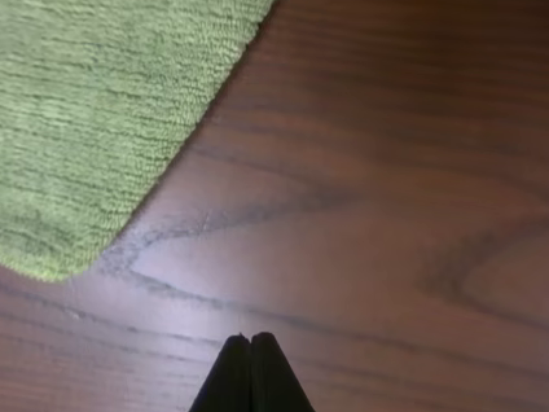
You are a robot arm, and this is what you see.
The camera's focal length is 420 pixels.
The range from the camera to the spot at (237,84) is 16 centimeters.
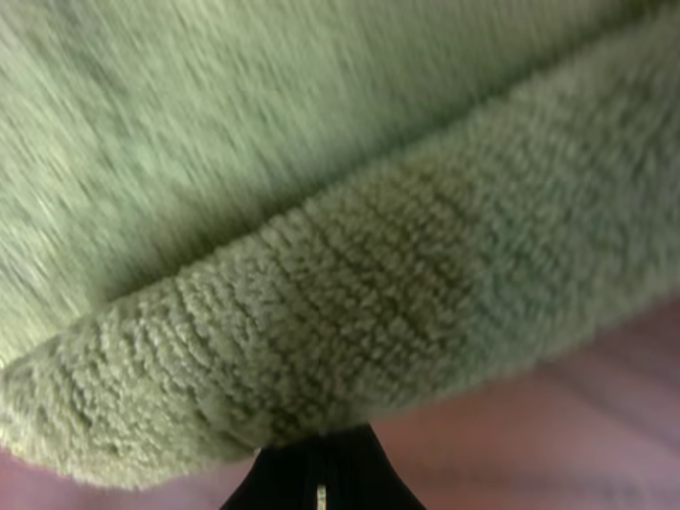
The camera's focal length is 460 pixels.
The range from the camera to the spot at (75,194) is 9 centimeters.
